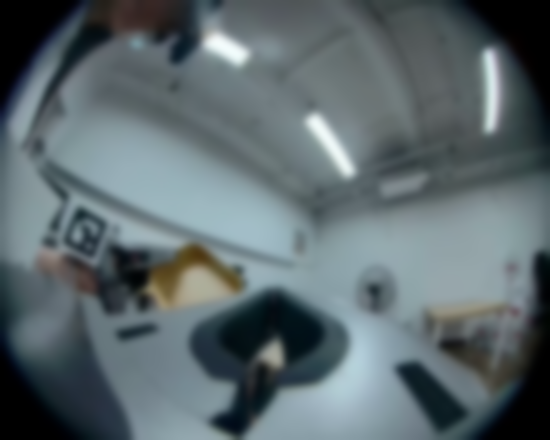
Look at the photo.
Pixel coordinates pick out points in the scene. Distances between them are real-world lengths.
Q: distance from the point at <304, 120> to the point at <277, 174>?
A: About 4.5 feet
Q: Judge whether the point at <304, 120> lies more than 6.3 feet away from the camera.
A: Nope
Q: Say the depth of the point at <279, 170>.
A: About 8.4 feet
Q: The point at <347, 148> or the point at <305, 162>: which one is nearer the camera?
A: The point at <347, 148>
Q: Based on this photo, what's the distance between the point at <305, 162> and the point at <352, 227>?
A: About 6.1 feet
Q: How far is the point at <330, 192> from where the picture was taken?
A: About 9.6 feet
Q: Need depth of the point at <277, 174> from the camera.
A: About 8.7 feet
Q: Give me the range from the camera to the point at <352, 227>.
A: About 9.3 feet
